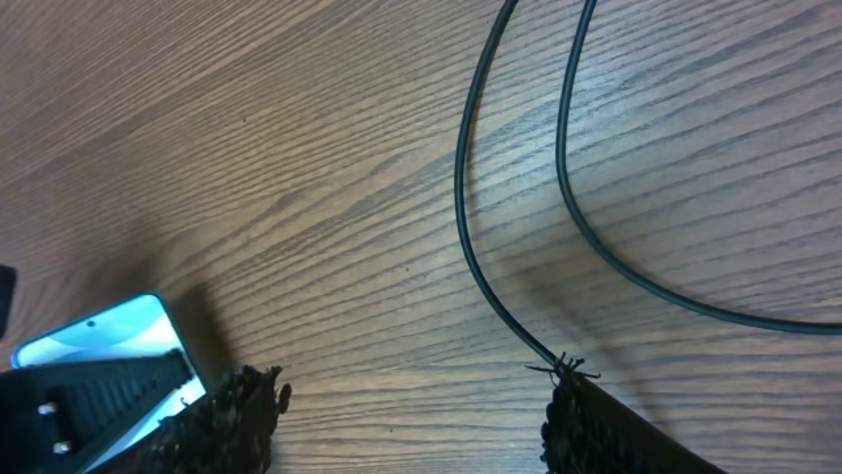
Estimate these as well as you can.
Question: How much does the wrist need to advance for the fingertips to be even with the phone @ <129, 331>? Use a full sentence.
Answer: The gripper's remaining advance to be level with the phone @ <129, 331> is 14.0 centimetres.

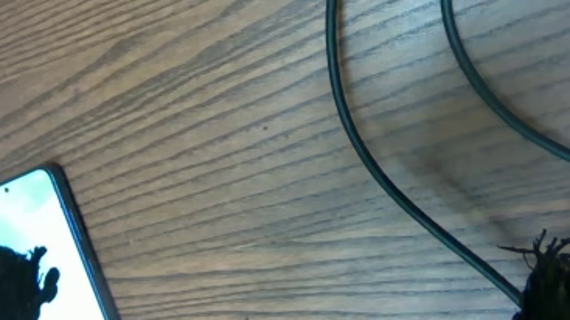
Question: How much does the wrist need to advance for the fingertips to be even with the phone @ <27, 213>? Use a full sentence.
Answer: The gripper's remaining advance to be level with the phone @ <27, 213> is 16.3 centimetres.

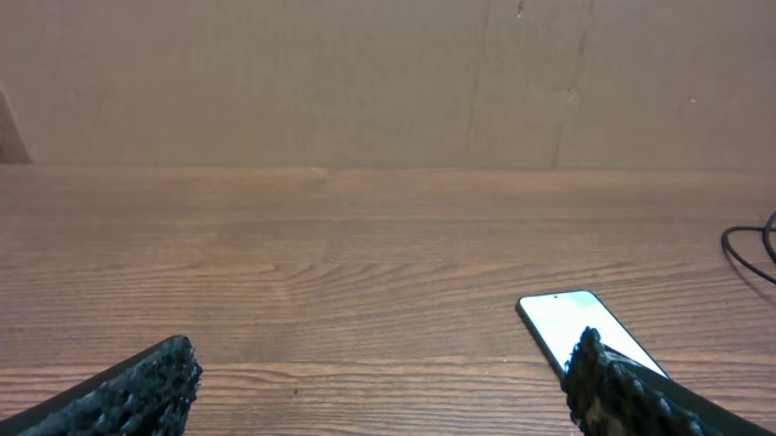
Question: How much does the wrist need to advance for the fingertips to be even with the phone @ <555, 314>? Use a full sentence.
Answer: The gripper's remaining advance to be level with the phone @ <555, 314> is 19.7 centimetres.

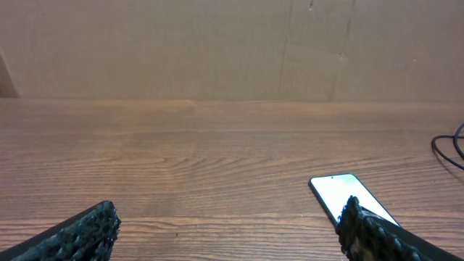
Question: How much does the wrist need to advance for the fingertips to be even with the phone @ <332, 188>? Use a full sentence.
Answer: The gripper's remaining advance to be level with the phone @ <332, 188> is 19.7 centimetres.

